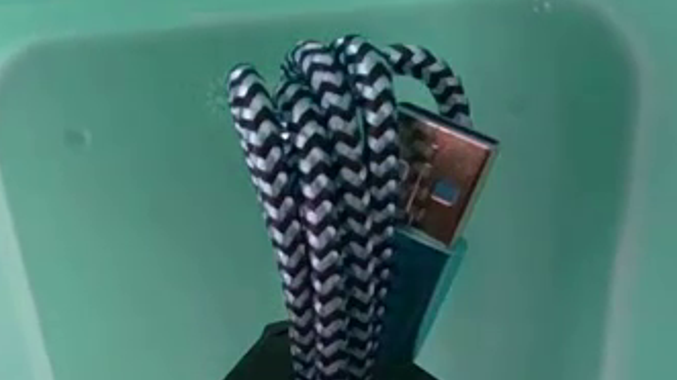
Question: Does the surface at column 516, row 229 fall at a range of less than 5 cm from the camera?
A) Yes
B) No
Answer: B

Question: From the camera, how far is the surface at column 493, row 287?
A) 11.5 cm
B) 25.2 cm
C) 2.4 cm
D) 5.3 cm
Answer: A

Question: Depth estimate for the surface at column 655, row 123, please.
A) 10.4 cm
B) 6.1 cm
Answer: A

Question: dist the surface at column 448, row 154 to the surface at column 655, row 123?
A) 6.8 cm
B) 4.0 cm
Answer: B

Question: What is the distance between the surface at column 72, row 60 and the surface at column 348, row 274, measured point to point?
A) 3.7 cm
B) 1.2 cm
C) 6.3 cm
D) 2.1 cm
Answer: C

